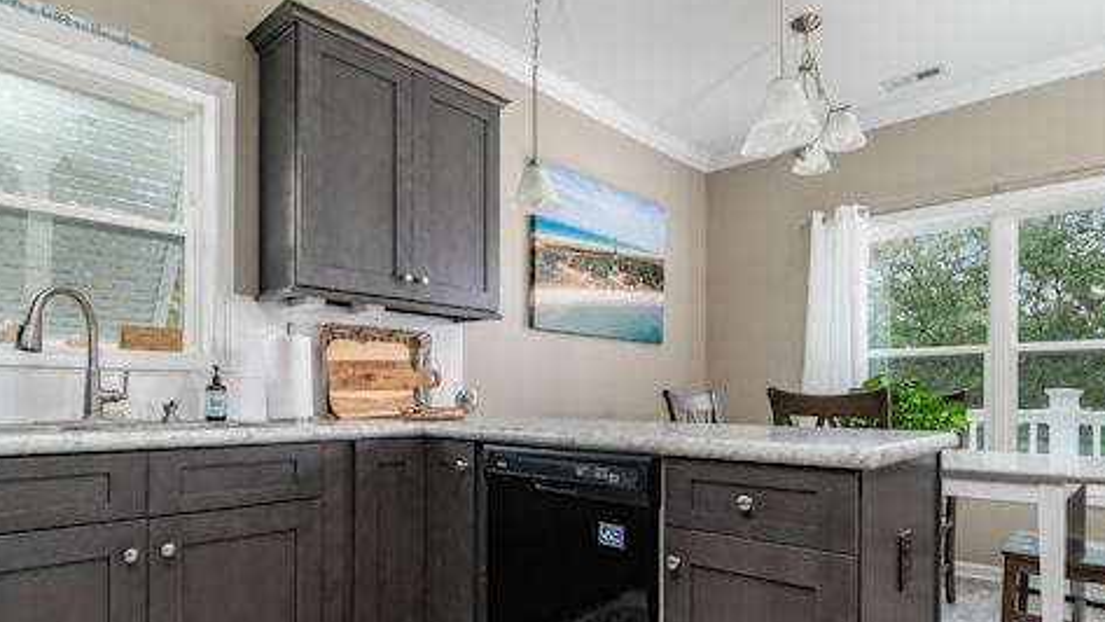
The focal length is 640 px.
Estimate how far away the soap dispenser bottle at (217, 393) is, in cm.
225.4
